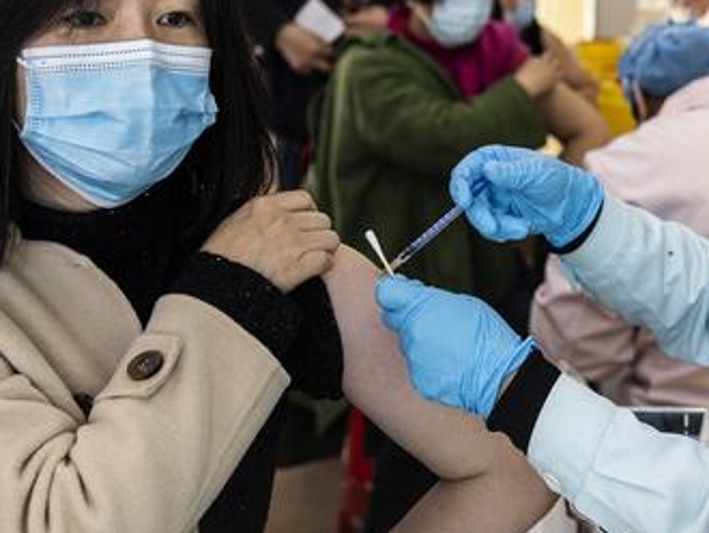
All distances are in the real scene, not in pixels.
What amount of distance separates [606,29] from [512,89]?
21.0 ft

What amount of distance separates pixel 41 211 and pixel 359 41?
5.82 feet

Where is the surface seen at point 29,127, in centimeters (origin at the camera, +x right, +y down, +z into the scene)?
(-30, -13, 123)

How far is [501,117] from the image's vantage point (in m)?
2.85

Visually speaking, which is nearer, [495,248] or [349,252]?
[349,252]

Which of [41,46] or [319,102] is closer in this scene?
[41,46]

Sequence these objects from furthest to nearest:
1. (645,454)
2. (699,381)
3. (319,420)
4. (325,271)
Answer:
(319,420)
(699,381)
(325,271)
(645,454)

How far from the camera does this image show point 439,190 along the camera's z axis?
295 centimetres

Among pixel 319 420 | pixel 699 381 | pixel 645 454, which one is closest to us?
pixel 645 454

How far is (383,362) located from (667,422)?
0.32 meters

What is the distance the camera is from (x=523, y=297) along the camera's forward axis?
3223 mm

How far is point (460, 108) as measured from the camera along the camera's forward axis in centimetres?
285

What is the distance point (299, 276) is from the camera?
1201 millimetres

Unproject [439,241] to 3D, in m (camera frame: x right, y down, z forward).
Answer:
(0.18, -0.05, 2.86)

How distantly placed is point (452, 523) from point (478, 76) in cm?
190

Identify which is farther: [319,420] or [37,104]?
[319,420]

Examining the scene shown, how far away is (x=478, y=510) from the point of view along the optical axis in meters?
1.34

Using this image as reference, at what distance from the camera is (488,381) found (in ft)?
3.66

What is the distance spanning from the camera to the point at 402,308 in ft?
3.98

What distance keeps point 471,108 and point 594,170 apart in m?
0.46

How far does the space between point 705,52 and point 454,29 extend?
56 centimetres

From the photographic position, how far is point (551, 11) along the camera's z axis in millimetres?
8992

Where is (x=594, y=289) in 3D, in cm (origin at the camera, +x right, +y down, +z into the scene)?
(26, 2, 152)
